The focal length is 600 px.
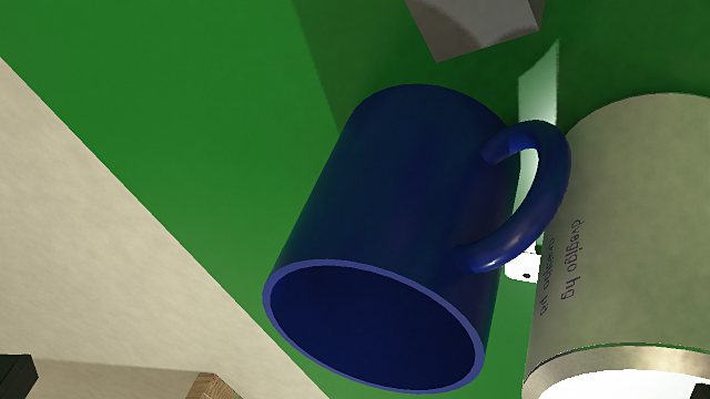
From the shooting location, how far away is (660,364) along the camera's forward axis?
142 mm

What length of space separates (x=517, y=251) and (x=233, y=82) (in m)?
0.155

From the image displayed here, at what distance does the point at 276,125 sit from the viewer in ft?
0.926

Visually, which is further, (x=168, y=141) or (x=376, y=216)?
(x=168, y=141)

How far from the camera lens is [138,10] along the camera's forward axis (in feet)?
0.847

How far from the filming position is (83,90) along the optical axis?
1.008 ft

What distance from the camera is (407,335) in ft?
0.810

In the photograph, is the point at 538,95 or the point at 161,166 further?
the point at 161,166

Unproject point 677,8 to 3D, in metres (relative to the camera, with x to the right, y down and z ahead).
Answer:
(0.101, -0.060, 0.189)

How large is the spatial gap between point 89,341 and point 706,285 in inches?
104.74

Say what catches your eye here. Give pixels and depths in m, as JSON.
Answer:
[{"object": "can", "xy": [628, 257], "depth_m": 0.163}, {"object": "key", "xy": [525, 265], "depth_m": 0.293}, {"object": "mug", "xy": [414, 232], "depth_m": 0.189}]

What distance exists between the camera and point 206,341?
6.913 ft

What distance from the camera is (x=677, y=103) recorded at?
20.0 centimetres

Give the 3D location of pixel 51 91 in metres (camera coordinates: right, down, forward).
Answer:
(-0.159, -0.057, 0.316)

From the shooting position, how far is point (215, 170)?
12.61 inches

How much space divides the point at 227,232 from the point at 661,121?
244 millimetres

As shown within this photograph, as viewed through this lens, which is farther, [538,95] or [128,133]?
[128,133]

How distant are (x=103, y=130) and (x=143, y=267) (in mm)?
1634
